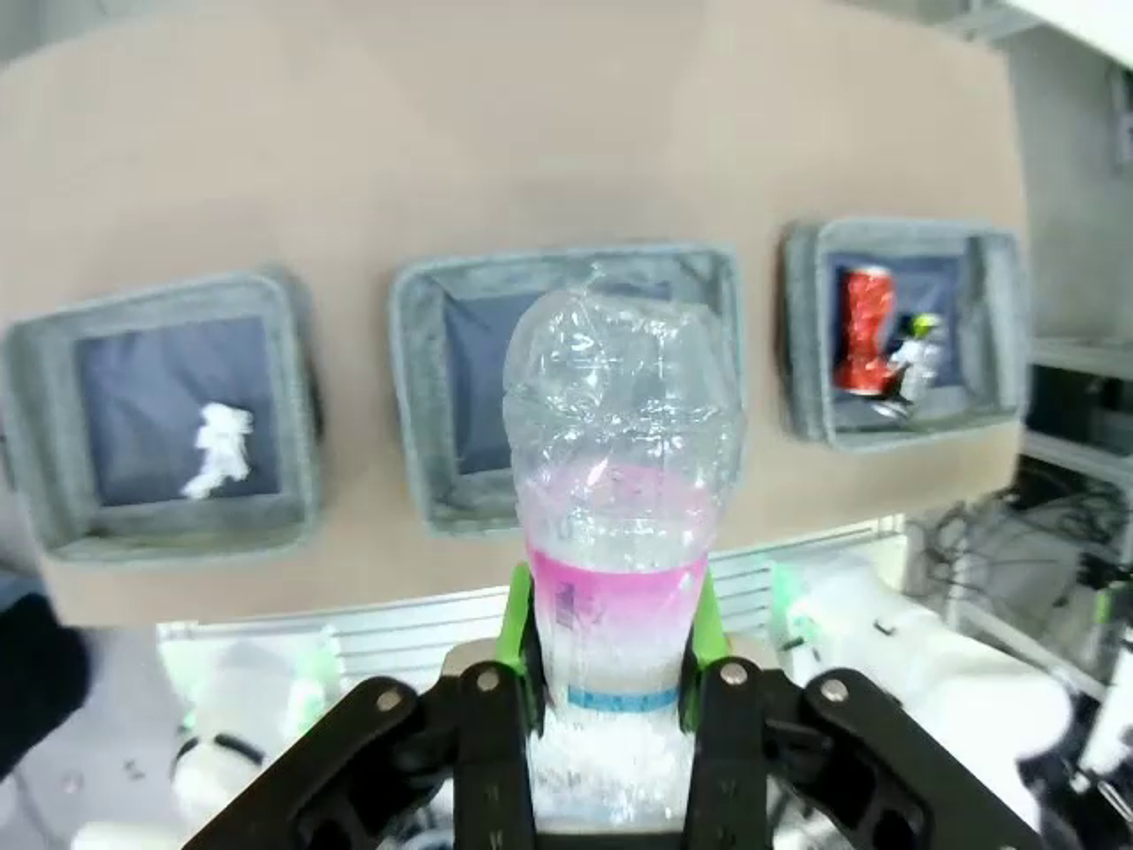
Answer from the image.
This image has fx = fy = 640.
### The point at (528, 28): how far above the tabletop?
Approx. 0 mm

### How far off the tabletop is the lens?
Approx. 567 mm

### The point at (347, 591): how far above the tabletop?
Approx. 0 mm

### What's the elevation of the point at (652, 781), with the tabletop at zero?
Approx. 460 mm

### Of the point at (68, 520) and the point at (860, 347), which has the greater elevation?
The point at (860, 347)

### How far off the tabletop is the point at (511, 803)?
Approx. 499 mm

